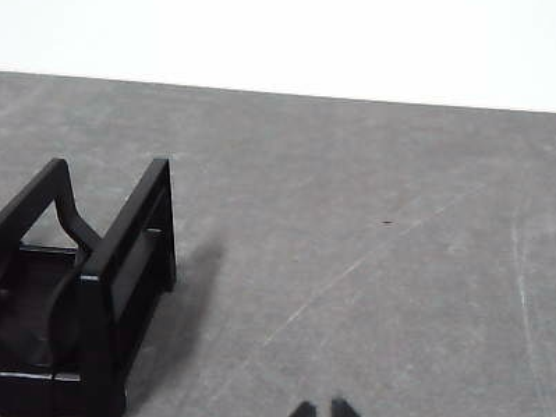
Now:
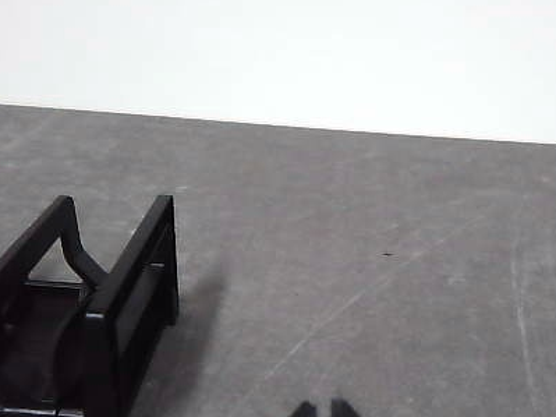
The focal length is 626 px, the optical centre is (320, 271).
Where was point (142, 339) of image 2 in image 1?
[139, 304]
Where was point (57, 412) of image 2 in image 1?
[54, 376]
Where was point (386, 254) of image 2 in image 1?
[386, 222]
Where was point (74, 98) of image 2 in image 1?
[68, 63]
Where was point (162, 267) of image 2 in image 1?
[158, 232]
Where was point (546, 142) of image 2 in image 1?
[549, 111]
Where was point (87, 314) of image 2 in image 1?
[81, 277]
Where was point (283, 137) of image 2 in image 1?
[281, 104]
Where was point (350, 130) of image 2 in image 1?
[349, 97]
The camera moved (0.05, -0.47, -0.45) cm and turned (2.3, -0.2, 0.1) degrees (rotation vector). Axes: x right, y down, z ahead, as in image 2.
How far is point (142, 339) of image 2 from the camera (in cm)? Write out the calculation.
Same point in image 1: (139, 304)
Lens distortion: small
With the camera's turn undone = (139, 304) rotated by (-2.3, 0.2, -0.1) degrees = (141, 330)
Parallax in y = 330 - 339 = -9 px, too small to triangulate
Depth by eye ≈ 31.1 cm
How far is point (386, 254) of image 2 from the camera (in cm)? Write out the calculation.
Same point in image 1: (386, 222)
Lens distortion: small
With the camera's turn undone = (386, 222) rotated by (-2.3, 0.2, -0.1) degrees = (388, 247)
Parallax in y = 247 - 254 = -7 px, too small to triangulate
Depth by eye ≈ 46.5 cm
